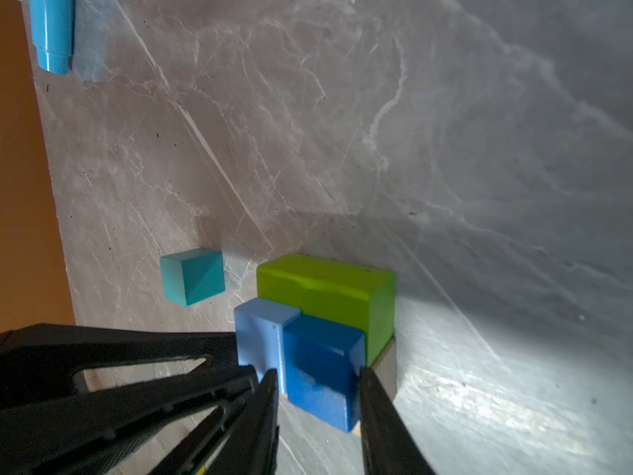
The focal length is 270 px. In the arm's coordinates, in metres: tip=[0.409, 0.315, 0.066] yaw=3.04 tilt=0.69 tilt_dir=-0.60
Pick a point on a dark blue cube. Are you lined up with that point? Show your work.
Dark blue cube: at (322, 361)
Spot straight below the gripper: (320, 377)
Gap right in the image ≈ 0.000 m
Gap up in the image ≈ 0.006 m
Image right, in the arm's axes = (cos(yaw), sin(yaw)) = (cos(3.04), sin(3.04)) = (-0.995, 0.101)
Image up, in the arm's axes = (-sin(yaw), cos(yaw)) = (-0.101, -0.995)
Move = gap right * image right + gap up * image up = 0.000 * (-0.995, 0.101) + 0.006 * (-0.101, -0.995) = (-0.001, -0.006) m
Goal = tip + move = (0.409, 0.315) + (-0.001, -0.006) = (0.408, 0.309) m
Distance to move = sqrt((-0.001)^2 + (-0.006)^2) = 0.006 m
Lined up (within 0.02 m)? 0.006 < 0.02, so yes
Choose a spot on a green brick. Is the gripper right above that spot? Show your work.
Green brick: at (318, 288)
Spot straight below the gripper: (320, 377)
Gap right in the image ≈ -0.011 m
Gap up in the image ≈ 0.025 m
Image right, in the arm's axes = (cos(yaw), sin(yaw)) = (cos(3.04), sin(3.04)) = (-0.995, 0.101)
Image up, in the arm's axes = (-sin(yaw), cos(yaw)) = (-0.101, -0.995)
Move = gap right * image right + gap up * image up = -0.011 * (-0.995, 0.101) + 0.025 * (-0.101, -0.995) = (0.008, -0.026) m
Goal = tip + move = (0.409, 0.315) + (0.008, -0.026) = (0.417, 0.289) m
Distance to move = sqrt(0.008^2 + (-0.026)^2) = 0.027 m
Lined up (within 0.02 m)? 0.027 >= 0.02, so no
